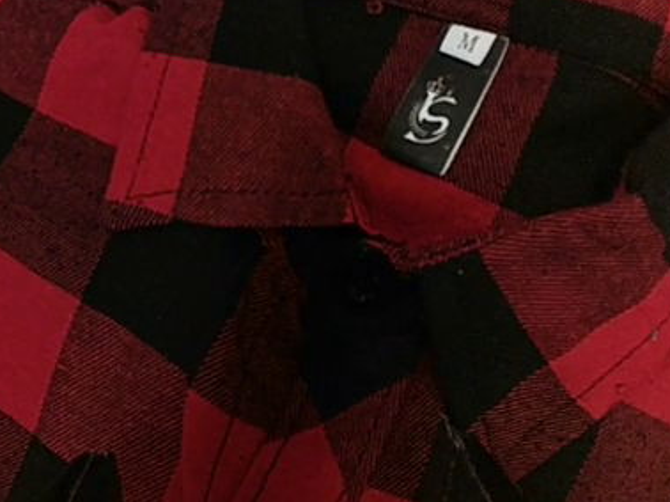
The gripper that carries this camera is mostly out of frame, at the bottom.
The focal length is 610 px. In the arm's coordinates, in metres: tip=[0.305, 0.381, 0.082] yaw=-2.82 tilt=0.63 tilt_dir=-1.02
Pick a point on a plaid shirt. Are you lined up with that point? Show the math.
Plaid shirt: pixel (312, 371)
Spot straight below the gripper: (281, 436)
Offset right in the picture ≈ 0.007 m
Offset up in the picture ≈ 0.014 m
Picture right, in the arm's axes = (cos(yaw), sin(yaw)) = (cos(-2.82), sin(-2.82)) = (-0.949, -0.316)
Picture up, in the arm's axes = (-sin(yaw), cos(yaw)) = (0.316, -0.949)
Move = offset right · picture right + offset up · picture up = 0.007 · (-0.949, -0.316) + 0.014 · (0.316, -0.949) = (-0.002, -0.015) m
Target = tip + move = (0.305, 0.381) + (-0.002, -0.015) = (0.303, 0.366) m
Length of the move = √((-0.002)² + (-0.015)²) = 0.015 m
Lined up (within 0.02 m)? 0.015 < 0.02, so yes
